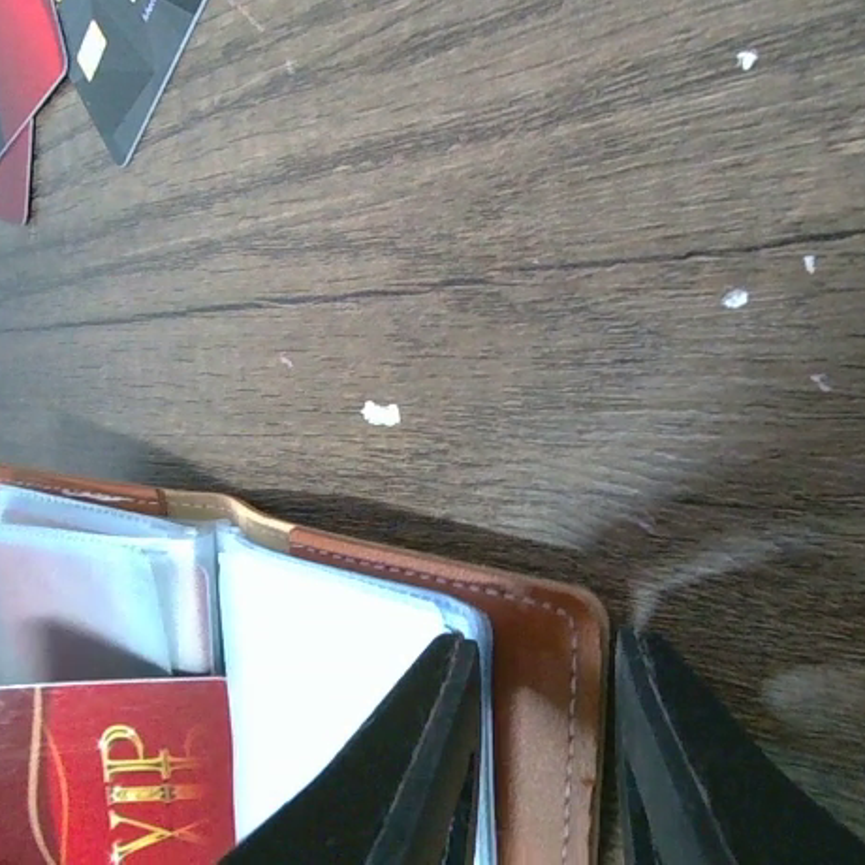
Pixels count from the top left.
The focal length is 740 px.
Question: Of the two sideways gaps around the black card at (128, 14), is the gap to the left border the larger one?
A: yes B: no
Answer: B

Question: A puck slides from the black card at (128, 14) horizontally toward the left border of the image. Will it go over the image's central vertical line?
A: no B: yes
Answer: A

